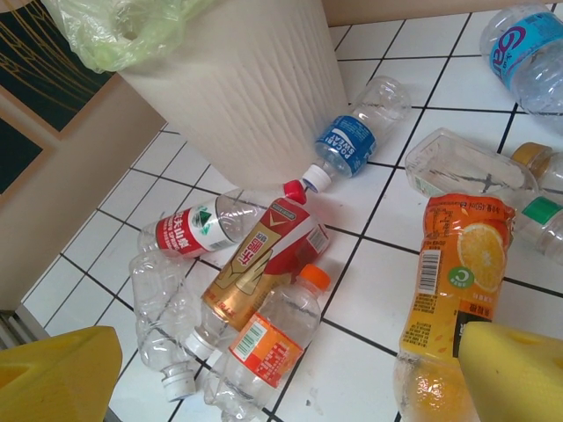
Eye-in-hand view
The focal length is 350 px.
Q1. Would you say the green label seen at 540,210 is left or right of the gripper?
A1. right

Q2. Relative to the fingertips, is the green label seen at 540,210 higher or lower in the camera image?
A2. higher

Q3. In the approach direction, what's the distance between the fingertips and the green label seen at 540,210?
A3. 0.179 meters

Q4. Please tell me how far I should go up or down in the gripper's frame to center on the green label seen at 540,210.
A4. 0.047 meters down

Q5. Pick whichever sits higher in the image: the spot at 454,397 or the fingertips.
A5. the fingertips

